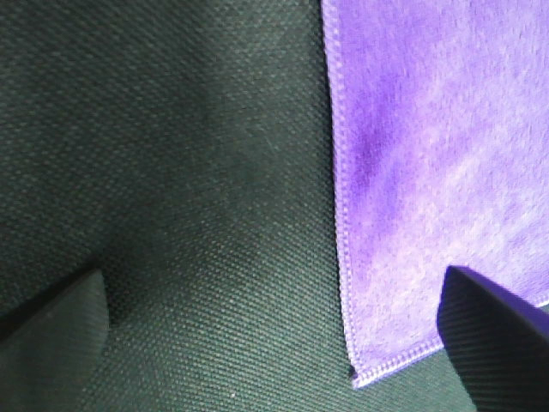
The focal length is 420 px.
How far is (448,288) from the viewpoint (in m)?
0.116

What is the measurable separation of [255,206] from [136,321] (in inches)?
1.83

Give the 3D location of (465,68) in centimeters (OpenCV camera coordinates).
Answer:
(6.1, -3.8, 13.5)

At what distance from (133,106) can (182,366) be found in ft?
0.261

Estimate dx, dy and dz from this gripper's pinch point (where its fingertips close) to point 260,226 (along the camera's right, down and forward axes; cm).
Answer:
(-0.4, -2.0, 0.6)

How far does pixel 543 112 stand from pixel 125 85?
145mm

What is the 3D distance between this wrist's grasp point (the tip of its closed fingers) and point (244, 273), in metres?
0.013

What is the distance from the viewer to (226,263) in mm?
126

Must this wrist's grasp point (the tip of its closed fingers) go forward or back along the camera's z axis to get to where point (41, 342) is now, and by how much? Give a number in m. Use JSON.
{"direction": "back", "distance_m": 0.032}

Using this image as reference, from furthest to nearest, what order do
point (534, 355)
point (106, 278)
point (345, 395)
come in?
point (345, 395), point (106, 278), point (534, 355)

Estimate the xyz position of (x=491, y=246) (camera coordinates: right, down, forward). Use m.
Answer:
(0.087, 0.024, 0.169)

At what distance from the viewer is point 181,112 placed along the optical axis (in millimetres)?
108

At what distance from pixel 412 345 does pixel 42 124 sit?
150 millimetres

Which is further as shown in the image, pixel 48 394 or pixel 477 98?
pixel 477 98

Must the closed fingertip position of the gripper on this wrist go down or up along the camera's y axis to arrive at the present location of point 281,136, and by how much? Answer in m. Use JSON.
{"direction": "up", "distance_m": 0.046}

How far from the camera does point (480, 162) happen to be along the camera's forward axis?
0.498 ft

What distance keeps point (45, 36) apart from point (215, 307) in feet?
0.277

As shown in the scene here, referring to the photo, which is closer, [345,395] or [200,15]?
[200,15]

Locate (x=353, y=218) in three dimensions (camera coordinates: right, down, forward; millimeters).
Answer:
(26, 10, 138)

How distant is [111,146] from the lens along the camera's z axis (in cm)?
10.4

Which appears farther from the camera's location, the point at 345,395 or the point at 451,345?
the point at 345,395

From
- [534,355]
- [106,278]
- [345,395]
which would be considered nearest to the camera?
[534,355]

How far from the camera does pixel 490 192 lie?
159 mm

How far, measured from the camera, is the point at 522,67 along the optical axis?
0.145 metres

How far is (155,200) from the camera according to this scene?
0.112 meters

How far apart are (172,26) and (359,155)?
65 mm

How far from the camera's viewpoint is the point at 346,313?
15.0 cm
